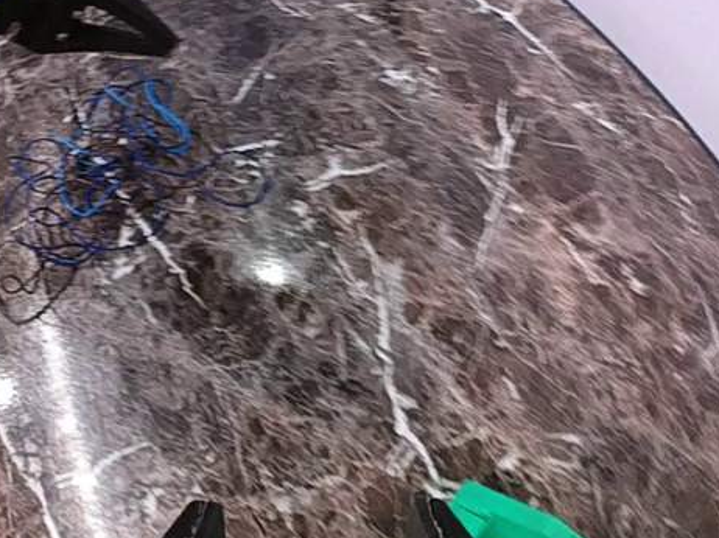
Point (273, 64) is at a depth of 45.0 cm.
The camera's distance to point (308, 443) comes out to 30.6 cm.
The z-distance from the camera to point (204, 103) is 42.7 cm.
